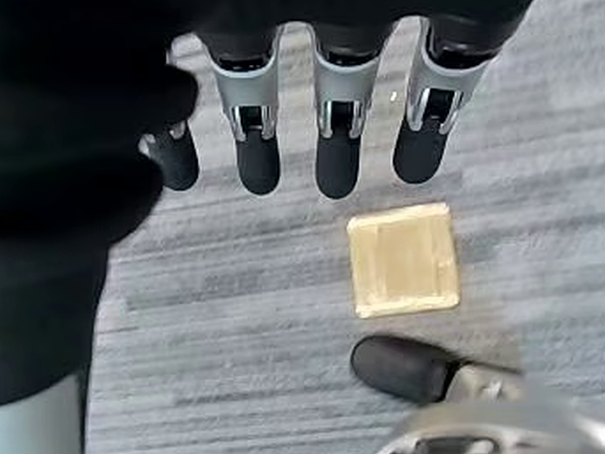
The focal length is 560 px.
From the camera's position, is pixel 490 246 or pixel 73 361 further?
pixel 490 246

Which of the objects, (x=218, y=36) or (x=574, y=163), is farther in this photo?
(x=574, y=163)

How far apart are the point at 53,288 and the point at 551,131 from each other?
60.7 cm

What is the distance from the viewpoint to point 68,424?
6.3 cm

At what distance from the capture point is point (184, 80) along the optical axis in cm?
7.0

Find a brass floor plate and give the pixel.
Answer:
[404, 260]

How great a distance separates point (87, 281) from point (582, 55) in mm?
639

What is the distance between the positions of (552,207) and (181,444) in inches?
18.20

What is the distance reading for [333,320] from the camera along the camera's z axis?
0.581m

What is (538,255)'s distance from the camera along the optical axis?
568mm

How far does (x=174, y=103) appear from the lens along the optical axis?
0.067 meters

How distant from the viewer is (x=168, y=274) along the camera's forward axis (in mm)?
622

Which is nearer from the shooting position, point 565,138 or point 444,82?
point 444,82

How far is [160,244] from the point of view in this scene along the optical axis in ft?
2.065

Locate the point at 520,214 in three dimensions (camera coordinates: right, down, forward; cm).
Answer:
(22.0, -1.1, 57.7)

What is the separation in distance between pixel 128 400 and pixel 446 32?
58.9 cm

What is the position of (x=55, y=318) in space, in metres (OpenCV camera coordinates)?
(-0.025, 0.009, 0.056)

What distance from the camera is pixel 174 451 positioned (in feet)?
1.930
